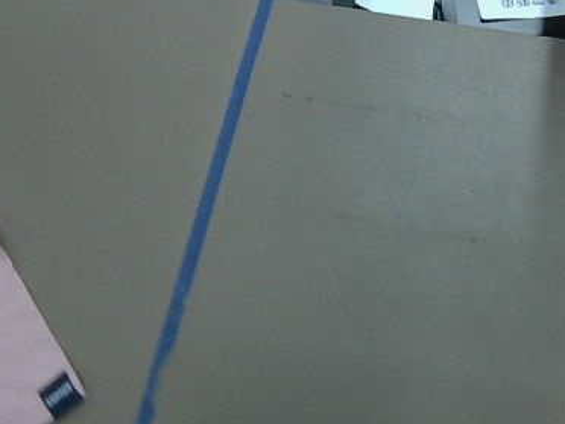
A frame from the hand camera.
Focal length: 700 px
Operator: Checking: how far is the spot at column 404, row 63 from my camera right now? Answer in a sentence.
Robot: Along the camera's viewing axis, the spot at column 404, row 63 is 48.4cm out.
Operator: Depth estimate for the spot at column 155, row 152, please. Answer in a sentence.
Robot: The distance between the lens and the spot at column 155, row 152 is 48.2cm.
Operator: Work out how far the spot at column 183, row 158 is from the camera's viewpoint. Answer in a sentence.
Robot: The camera sees the spot at column 183, row 158 at a depth of 47.8cm.
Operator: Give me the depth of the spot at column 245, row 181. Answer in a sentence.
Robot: The z-distance from the camera to the spot at column 245, row 181 is 46.8cm.
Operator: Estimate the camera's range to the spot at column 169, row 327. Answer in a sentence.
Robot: The depth of the spot at column 169, row 327 is 44.1cm.
